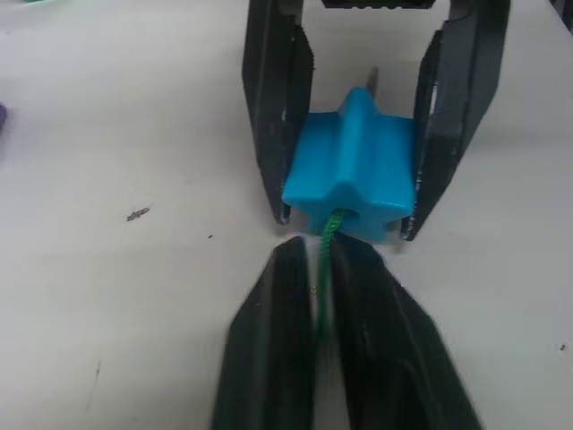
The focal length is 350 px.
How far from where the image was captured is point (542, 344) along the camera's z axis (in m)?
0.086

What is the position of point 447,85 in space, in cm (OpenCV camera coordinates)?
(3.7, -3.0, 8.0)

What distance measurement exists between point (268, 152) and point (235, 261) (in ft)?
0.108

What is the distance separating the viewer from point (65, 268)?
0.104 meters

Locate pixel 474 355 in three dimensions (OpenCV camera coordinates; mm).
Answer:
(46, 35, 85)

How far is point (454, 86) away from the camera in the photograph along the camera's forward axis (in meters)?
0.080

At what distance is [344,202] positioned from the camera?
0.084 meters

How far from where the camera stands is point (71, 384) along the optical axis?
8.8 cm

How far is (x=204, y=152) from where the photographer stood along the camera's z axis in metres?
0.123

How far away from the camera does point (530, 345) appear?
0.086 m

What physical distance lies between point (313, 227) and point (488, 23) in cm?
6.4

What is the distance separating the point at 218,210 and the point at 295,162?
1.27 inches

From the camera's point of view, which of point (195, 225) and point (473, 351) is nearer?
point (473, 351)

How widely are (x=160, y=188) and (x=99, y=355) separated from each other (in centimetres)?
5.2

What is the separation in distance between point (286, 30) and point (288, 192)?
0.132ft

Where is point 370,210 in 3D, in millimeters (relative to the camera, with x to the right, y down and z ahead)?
(20, -1, 85)

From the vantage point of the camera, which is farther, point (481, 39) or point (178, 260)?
point (178, 260)

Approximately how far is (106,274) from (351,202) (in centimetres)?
7.4

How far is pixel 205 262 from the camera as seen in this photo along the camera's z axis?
102 mm

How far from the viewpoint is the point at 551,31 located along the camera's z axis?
144 millimetres

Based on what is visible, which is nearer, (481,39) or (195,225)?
(481,39)
